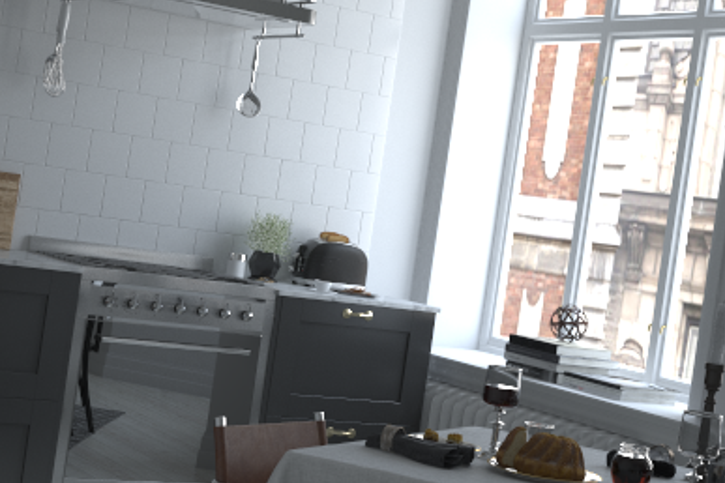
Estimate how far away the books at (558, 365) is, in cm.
636.7
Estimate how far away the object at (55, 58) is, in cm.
623.9
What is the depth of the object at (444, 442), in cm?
388.8
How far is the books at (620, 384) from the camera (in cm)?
604.4
